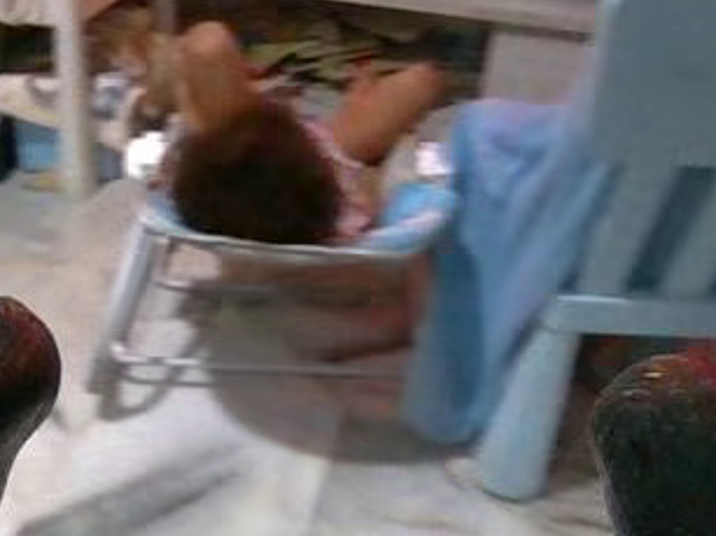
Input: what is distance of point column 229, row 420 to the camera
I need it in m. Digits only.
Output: 1.2
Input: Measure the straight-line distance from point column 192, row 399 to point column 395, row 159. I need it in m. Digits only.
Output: 0.4
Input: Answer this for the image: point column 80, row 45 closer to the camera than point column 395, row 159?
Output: nope
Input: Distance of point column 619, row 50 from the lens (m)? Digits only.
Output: 0.8
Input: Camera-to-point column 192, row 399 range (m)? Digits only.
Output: 1.2
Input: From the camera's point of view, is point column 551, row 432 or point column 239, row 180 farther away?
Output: point column 551, row 432
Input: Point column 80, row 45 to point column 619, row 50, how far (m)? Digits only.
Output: 1.0
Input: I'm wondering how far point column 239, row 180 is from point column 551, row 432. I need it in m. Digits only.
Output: 0.5
